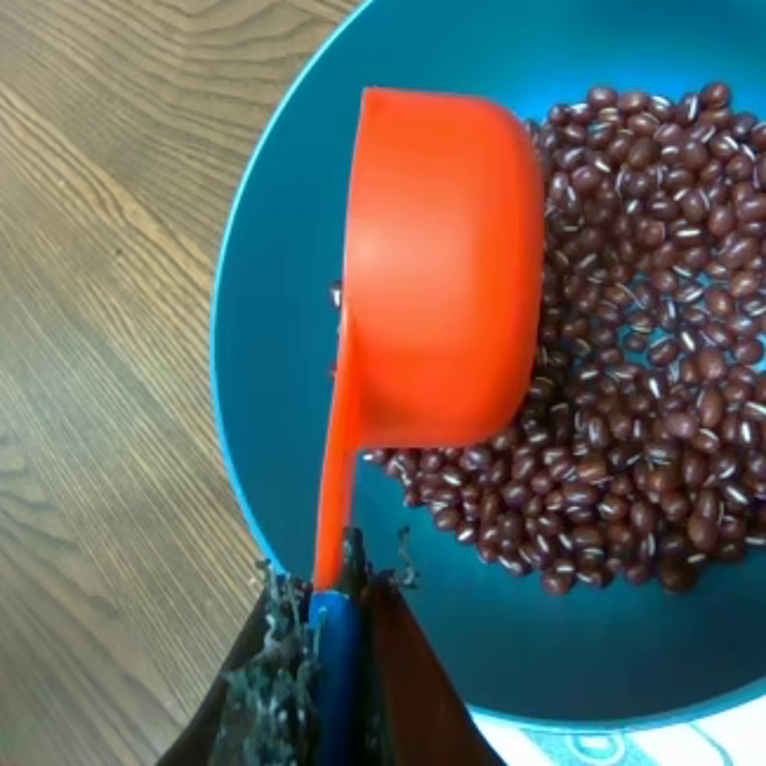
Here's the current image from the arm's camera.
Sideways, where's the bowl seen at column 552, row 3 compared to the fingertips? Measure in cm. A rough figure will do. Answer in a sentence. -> Measured sideways from the fingers, the position of the bowl seen at column 552, row 3 is 5 centimetres right.
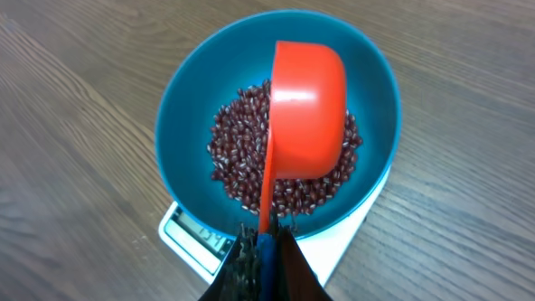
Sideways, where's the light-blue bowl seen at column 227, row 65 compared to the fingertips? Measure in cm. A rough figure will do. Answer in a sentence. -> Measured sideways from the fingers, the position of the light-blue bowl seen at column 227, row 65 is 4 centimetres left.
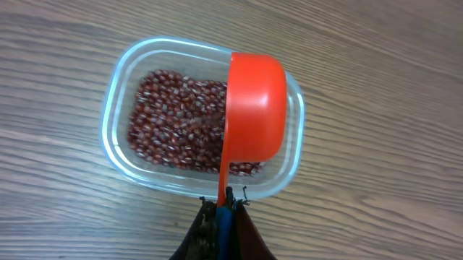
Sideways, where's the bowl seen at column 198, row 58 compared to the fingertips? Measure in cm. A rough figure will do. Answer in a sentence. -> Measured sideways from the fingers, the position of the bowl seen at column 198, row 58 is 3 centimetres left.
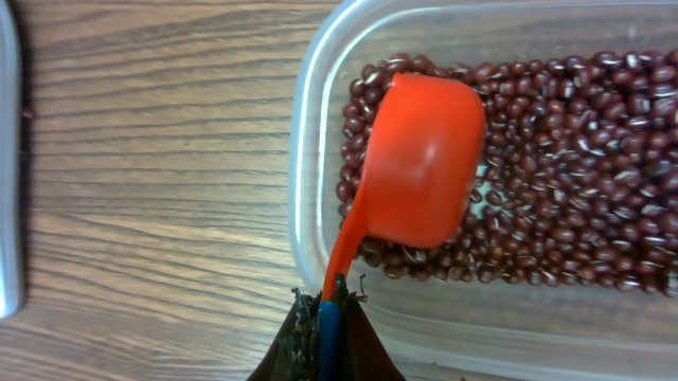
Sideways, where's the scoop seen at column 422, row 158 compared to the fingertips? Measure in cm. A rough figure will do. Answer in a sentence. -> Measured sideways from the fingers, the position of the scoop seen at column 422, row 158 is 3 centimetres right.
